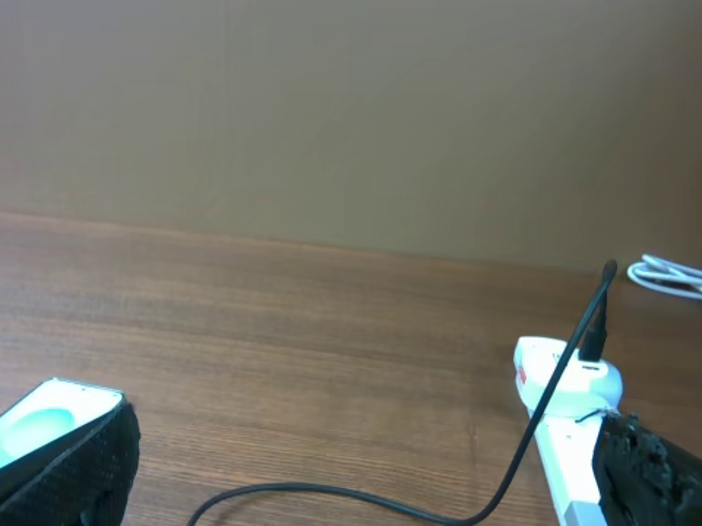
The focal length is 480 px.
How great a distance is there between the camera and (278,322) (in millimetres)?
471

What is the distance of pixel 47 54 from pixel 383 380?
1.832ft

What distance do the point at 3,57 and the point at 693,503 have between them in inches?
29.93

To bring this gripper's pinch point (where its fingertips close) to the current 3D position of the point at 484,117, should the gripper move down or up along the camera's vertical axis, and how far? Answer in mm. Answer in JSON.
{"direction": "up", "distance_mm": 208}

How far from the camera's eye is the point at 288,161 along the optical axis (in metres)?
0.606

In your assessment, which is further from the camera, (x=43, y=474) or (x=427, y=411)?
(x=427, y=411)

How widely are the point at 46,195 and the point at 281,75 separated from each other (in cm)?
37.4

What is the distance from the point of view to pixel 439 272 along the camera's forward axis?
1.948 feet

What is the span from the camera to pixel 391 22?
52.7 cm

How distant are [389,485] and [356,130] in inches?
16.27

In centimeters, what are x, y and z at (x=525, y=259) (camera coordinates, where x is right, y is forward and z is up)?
(23.6, 63.0, 0.5)

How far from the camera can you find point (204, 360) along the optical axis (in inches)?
16.10

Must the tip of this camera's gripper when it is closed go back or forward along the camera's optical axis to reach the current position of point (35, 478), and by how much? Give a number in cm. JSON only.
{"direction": "back", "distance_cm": 2.7}

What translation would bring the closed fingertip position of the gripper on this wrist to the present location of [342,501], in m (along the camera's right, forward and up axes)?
(-0.008, 0.197, -0.113)

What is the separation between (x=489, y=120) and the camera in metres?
0.560

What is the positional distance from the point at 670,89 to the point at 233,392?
0.568 metres

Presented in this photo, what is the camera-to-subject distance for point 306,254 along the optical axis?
2.027ft

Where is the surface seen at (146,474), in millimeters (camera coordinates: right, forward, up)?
(-128, 302, -133)

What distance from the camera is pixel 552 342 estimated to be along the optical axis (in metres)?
0.407

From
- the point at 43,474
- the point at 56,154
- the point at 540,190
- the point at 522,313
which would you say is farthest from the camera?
the point at 56,154

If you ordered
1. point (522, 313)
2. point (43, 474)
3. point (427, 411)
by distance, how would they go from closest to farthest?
point (43, 474)
point (427, 411)
point (522, 313)

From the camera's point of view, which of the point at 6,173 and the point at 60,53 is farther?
the point at 6,173

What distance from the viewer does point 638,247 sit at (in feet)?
1.993

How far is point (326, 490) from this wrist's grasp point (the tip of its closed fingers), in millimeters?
232

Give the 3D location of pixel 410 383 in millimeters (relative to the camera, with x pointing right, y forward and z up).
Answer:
(50, 398, -102)

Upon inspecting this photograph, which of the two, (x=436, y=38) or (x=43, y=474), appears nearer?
(x=43, y=474)

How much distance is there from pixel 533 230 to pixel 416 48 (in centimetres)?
27.1
